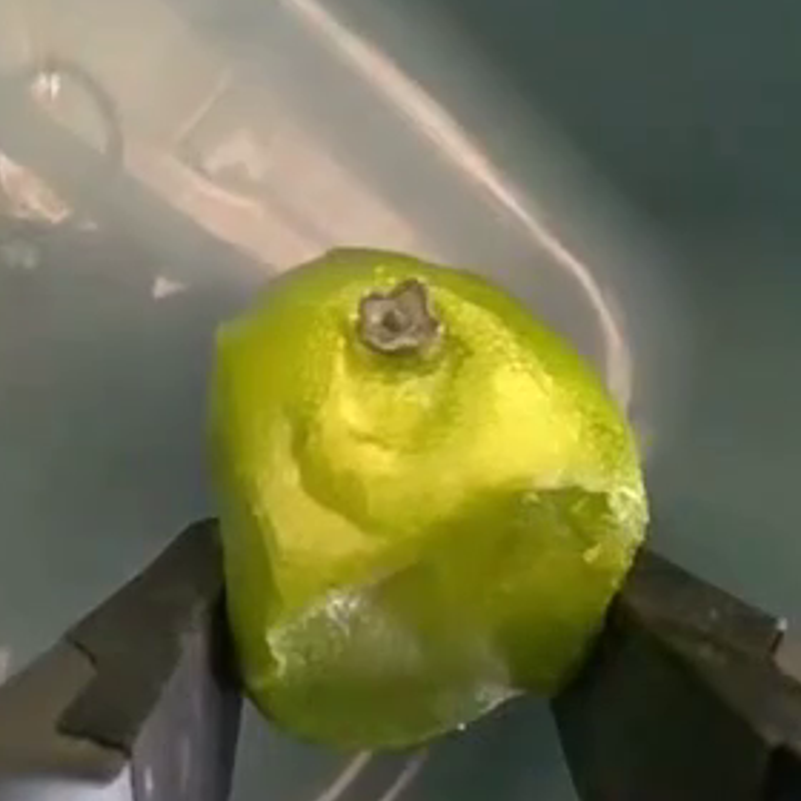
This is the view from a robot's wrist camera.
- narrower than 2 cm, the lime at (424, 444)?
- no
